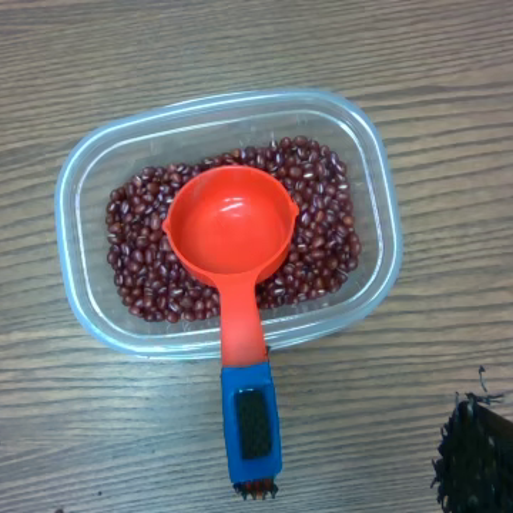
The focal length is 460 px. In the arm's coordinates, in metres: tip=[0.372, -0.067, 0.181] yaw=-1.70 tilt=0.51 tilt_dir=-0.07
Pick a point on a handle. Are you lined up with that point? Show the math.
Handle: at (242, 327)
Spot straight below the gripper: (232, 355)
Offset right in the image ≈ 0.004 m
Offset up in the image ≈ 0.013 m
Image right, in the arm's axes = (cos(yaw), sin(yaw)) = (cos(-1.70), sin(-1.70)) = (-0.129, -0.992)
Image up, in the arm's axes = (-sin(yaw), cos(yaw)) = (0.992, -0.129)
Move = offset right × image right + offset up × image up = 0.004 × (-0.129, -0.992) + 0.013 × (0.992, -0.129) = (0.012, -0.006) m
Target = tip + move = (0.372, -0.067) + (0.012, -0.006) = (0.384, -0.073) m
Length of the move = √(0.012² + (-0.006)²) = 0.013 m
Lined up (within 0.02 m)? 0.013 < 0.02, so yes
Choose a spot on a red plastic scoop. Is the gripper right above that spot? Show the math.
Red plastic scoop: at (230, 223)
Spot straight below the gripper: (232, 355)
Offset right in the image ≈ -0.002 m
Offset up in the image ≈ 0.065 m
Image right, in the arm's axes = (cos(yaw), sin(yaw)) = (cos(-1.70), sin(-1.70)) = (-0.129, -0.992)
Image up, in the arm's axes = (-sin(yaw), cos(yaw)) = (0.992, -0.129)
Move = offset right × image right + offset up × image up = -0.002 × (-0.129, -0.992) + 0.065 × (0.992, -0.129) = (0.065, -0.006) m
Target = tip + move = (0.372, -0.067) + (0.065, -0.006) = (0.437, -0.073) m
Length of the move = √(0.065² + (-0.006)²) = 0.065 m
Lined up (within 0.02 m)? 0.065 ≥ 0.02, so no
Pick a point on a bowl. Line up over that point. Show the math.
Bowl: at (181, 133)
Spot straight below the gripper: (232, 355)
Offset right in the image ≈ -0.026 m
Offset up in the image ≈ 0.106 m
Image right, in the arm's axes = (cos(yaw), sin(yaw)) = (cos(-1.70), sin(-1.70)) = (-0.129, -0.992)
Image up, in the arm's axes = (-sin(yaw), cos(yaw)) = (0.992, -0.129)
Move = offset right × image right + offset up × image up = -0.026 × (-0.129, -0.992) + 0.106 × (0.992, -0.129) = (0.109, 0.012) m
Target = tip + move = (0.372, -0.067) + (0.109, 0.012) = (0.481, -0.055) m
Length of the move = √(0.109² + 0.012²) = 0.110 m
Lined up already (within 0.02 m)? 0.110 ≥ 0.02, so no
